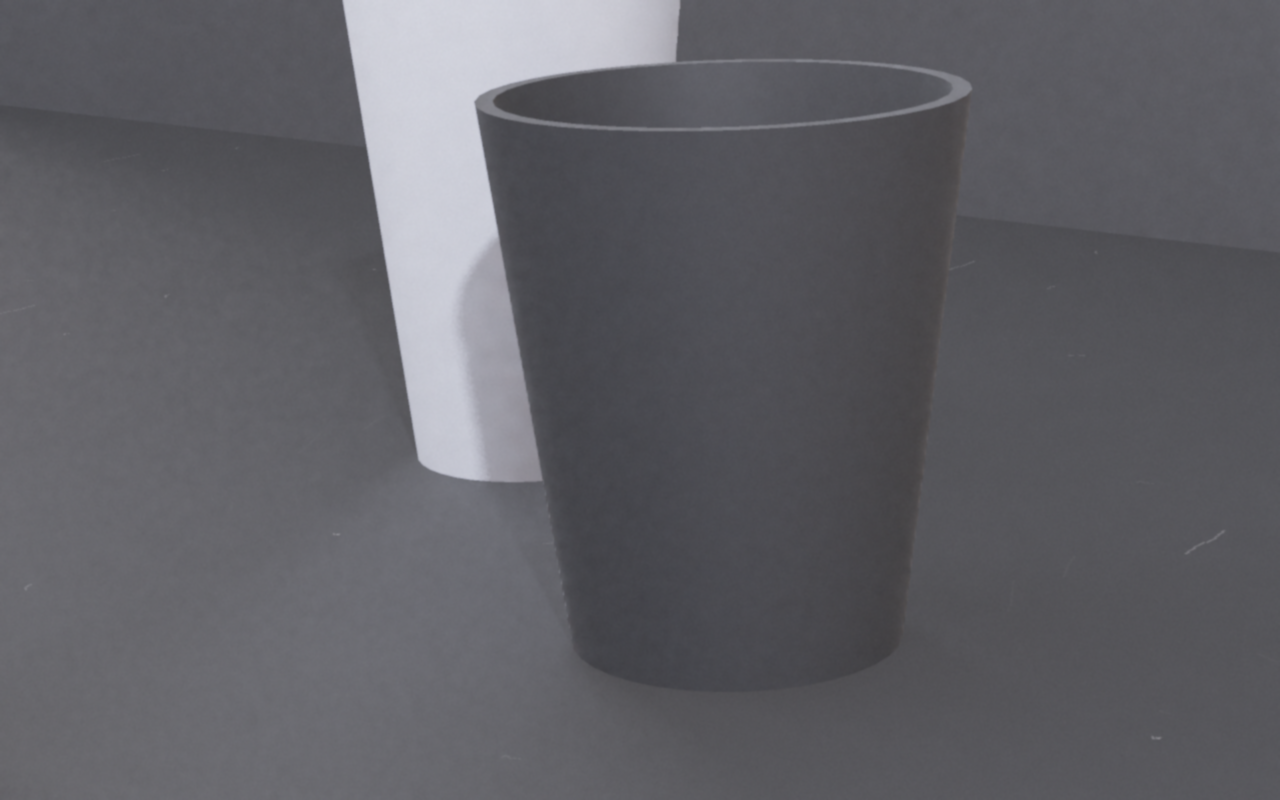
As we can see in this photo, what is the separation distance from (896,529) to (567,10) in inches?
5.62

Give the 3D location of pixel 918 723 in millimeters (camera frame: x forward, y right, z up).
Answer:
(435, 44, -51)

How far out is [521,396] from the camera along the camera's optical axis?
1.868ft

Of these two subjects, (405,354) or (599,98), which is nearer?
(599,98)

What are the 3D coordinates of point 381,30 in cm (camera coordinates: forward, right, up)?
(55.4, -5.1, 7.4)

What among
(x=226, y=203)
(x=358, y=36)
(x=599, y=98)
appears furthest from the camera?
(x=226, y=203)

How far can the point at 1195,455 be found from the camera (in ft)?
1.90

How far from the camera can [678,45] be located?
35.66 inches

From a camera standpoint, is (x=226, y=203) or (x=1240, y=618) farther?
(x=226, y=203)

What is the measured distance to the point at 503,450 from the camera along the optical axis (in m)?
0.57

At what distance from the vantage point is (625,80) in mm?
489

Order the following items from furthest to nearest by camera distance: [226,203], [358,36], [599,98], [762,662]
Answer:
[226,203]
[358,36]
[599,98]
[762,662]

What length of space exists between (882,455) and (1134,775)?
68mm

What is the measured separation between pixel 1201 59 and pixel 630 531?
38.7 cm

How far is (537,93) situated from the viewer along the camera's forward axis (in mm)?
476

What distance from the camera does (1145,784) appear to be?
16.06 inches

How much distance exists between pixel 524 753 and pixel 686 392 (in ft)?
0.20

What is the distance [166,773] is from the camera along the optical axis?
1.395 feet

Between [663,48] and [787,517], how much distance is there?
154 millimetres

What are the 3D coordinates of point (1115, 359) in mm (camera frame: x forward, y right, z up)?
(661, 113, 10)

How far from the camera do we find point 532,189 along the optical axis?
0.43 m

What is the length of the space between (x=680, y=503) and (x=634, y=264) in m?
0.04

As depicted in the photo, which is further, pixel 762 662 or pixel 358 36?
pixel 358 36
